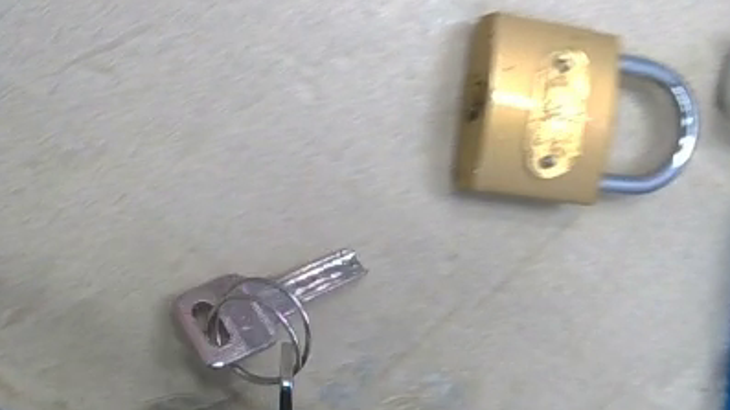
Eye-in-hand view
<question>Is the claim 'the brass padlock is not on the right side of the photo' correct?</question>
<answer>No.</answer>
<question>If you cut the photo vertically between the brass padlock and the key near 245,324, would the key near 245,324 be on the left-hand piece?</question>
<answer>Yes.</answer>
